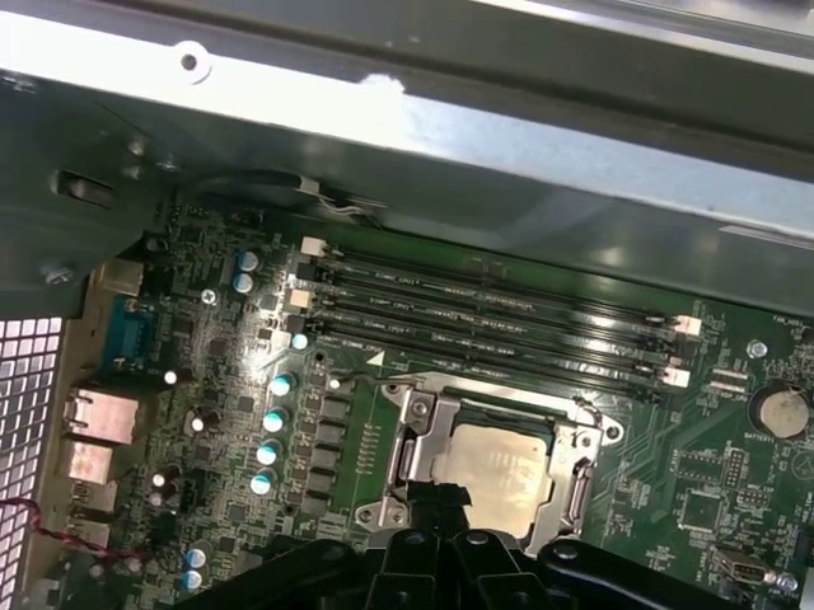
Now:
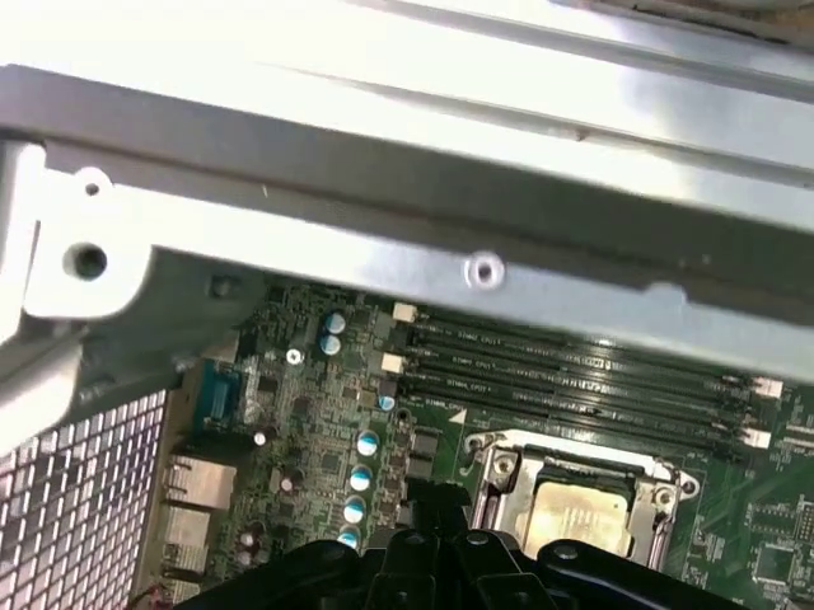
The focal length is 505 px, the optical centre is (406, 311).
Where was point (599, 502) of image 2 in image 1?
[518, 445]
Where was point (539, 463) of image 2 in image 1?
[457, 405]
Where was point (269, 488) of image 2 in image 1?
[184, 431]
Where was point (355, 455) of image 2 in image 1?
[270, 397]
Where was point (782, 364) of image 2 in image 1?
[511, 160]
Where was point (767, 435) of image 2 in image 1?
[686, 373]
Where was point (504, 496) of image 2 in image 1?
[420, 438]
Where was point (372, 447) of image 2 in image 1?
[284, 387]
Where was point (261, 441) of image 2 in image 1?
[172, 380]
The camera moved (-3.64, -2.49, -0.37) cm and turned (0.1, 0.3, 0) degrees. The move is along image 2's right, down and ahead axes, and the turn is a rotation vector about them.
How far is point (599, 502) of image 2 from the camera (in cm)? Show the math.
Same point in image 1: (518, 445)
Lens distortion: small
With the camera's turn undone = (518, 445) rotated by (-0.1, -0.3, 0) degrees = (515, 446)
Parallax in x = 515 - 599 = -84 px
Pixels from centre = 515 - 406 = 109 px
Depth = (focal length * move right - pixels from centre * move ahead) / parallax = (505 * (-3.64) - 109 * (-0.37)) / (-84) = (-1838.2 - (-40.33)) / (-84) = -1797.87 / (-84) = 21.4 cm
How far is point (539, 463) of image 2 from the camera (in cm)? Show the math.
Same point in image 1: (457, 405)
Lens distortion: small
With the camera's turn undone = (457, 405) rotated by (-0.1, -0.3, 0) degrees = (454, 406)
Parallax in x = 454 - 539 = -85 px
Pixels from centre = 454 - 406 = 48 px
Depth = (focal length * move right - pixels from centre * move ahead) / parallax = (505 * (-3.64) - 48 * (-0.37)) / (-85) = (-1838.2 - (-17.76)) / (-85) = -1820.44 / (-85) = 21.4 cm
